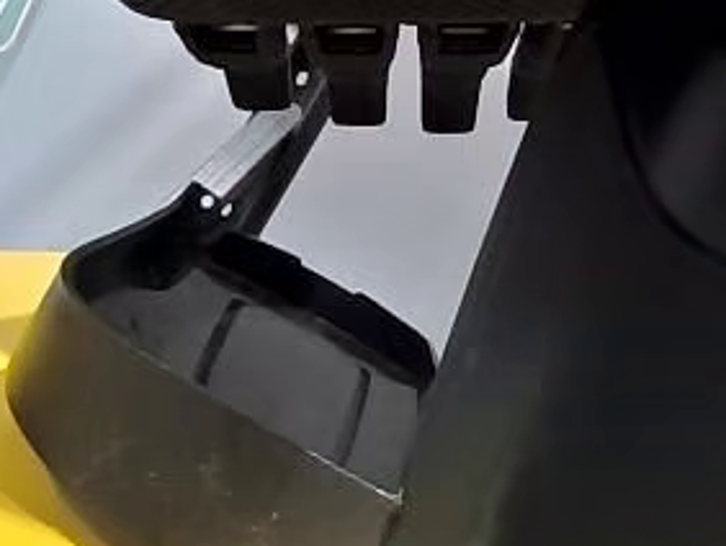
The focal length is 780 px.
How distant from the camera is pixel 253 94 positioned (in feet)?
0.499

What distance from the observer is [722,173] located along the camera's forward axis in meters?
0.049

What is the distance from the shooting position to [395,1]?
8.2cm

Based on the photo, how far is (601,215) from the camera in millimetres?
56

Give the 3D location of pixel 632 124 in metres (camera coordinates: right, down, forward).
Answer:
(0.019, -0.010, 0.052)

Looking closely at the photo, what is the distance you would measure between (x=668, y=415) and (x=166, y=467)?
0.484 feet

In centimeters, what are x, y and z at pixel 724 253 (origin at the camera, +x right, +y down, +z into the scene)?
(2.4, -0.1, 5.1)

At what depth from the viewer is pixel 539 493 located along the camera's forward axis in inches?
2.61

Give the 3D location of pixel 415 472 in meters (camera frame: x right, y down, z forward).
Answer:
(0.005, 0.020, 0.081)

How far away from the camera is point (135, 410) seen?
192mm

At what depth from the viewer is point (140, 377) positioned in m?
0.193

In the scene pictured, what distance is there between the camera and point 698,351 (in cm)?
5.5

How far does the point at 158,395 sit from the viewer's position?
19.1 centimetres

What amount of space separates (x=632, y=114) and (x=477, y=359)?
2.7 cm
